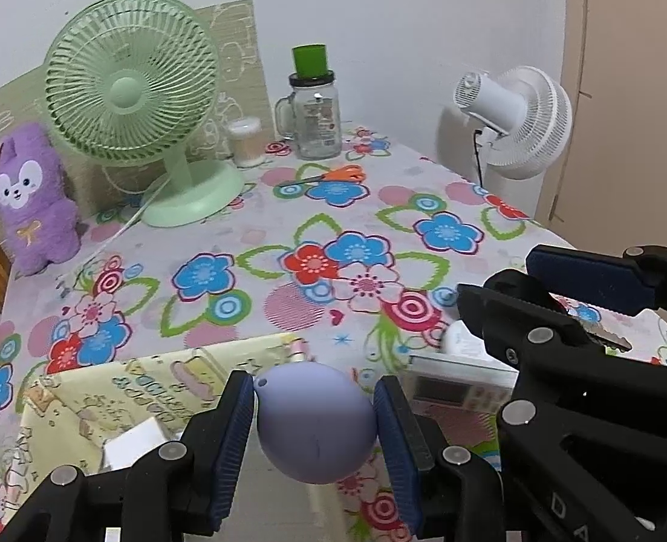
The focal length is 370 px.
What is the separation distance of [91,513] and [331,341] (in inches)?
11.06

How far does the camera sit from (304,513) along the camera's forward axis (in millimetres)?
213

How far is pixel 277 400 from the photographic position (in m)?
0.112

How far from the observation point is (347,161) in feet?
1.943

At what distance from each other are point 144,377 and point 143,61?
1.053 ft

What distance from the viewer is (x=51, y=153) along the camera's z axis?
420 millimetres

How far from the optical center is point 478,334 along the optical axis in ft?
0.421

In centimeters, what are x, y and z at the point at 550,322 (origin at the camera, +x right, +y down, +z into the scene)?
(5.9, 1.3, 8.7)

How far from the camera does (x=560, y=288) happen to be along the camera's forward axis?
0.407ft

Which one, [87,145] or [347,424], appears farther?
[87,145]

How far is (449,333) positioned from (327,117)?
40.6 cm

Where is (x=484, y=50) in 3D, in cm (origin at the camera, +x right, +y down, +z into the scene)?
(41.3, -59.5, 81.7)

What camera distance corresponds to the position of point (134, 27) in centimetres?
28.9

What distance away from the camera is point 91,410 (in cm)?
21.5

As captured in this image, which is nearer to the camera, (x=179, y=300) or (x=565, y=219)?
(x=179, y=300)

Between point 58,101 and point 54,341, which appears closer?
point 58,101

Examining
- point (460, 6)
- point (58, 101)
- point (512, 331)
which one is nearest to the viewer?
point (512, 331)

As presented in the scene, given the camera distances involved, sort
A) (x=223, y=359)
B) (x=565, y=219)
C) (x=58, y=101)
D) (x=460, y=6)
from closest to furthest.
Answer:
(x=223, y=359) → (x=58, y=101) → (x=460, y=6) → (x=565, y=219)

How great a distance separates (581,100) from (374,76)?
32.68 inches

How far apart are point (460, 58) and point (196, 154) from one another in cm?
68.6

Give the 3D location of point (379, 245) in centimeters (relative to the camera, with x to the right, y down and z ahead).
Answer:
(5.3, -3.0, 42.6)

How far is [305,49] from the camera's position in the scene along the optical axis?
1.606 ft

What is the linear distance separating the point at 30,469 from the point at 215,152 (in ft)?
1.965
